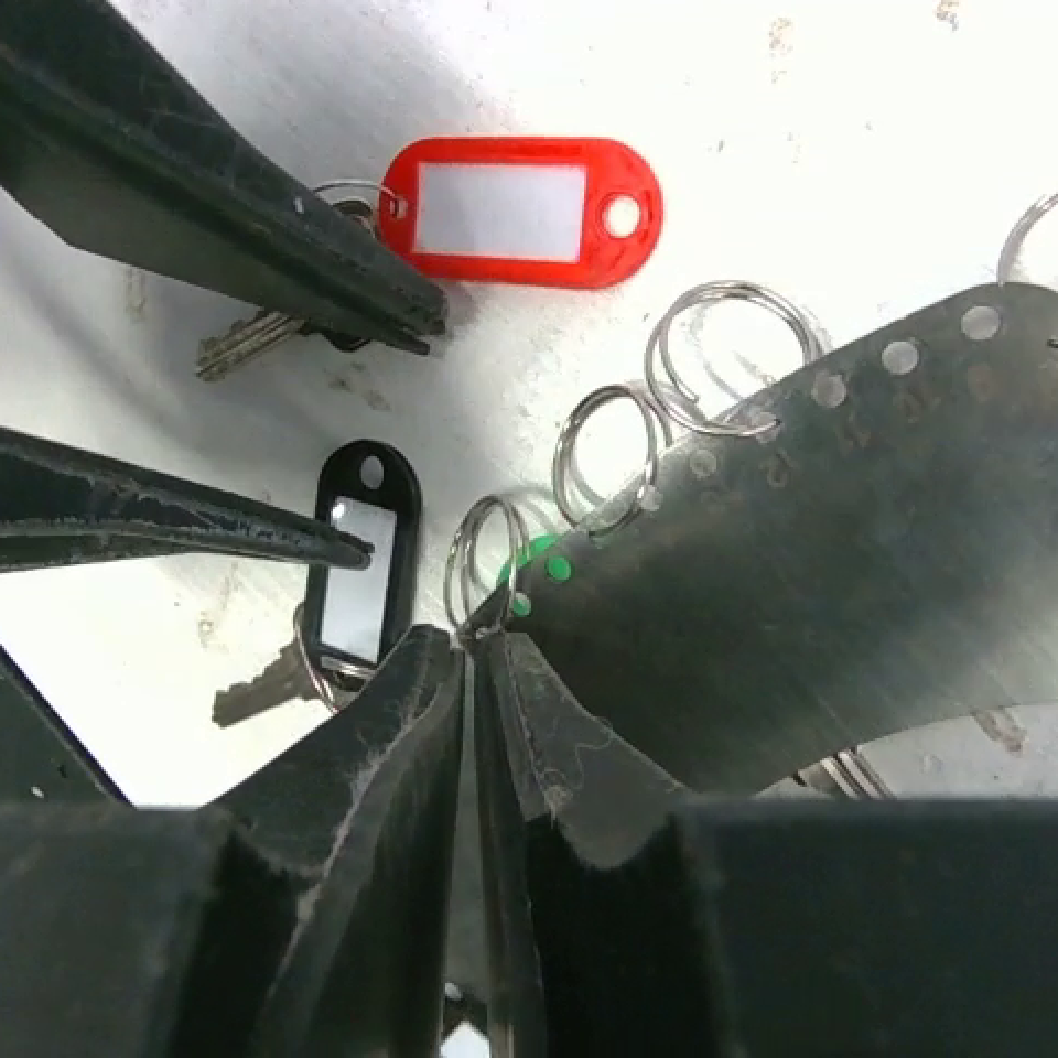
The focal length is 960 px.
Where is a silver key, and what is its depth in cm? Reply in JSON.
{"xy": [281, 684], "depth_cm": 19.9}
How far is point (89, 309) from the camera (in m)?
0.206
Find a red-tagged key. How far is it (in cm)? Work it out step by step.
Position in the image: (527, 210)
Edges: (518, 283), (522, 138)
Apparent size = √((522 − 518)² + (283 − 138)²) = 145 px
Physical size ≈ 2.2 cm
Distance = focal length × physical size ÷ apparent size = 960 × 2.2 ÷ 145 = 14.6 cm
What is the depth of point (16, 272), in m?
0.216
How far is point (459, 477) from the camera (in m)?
0.167
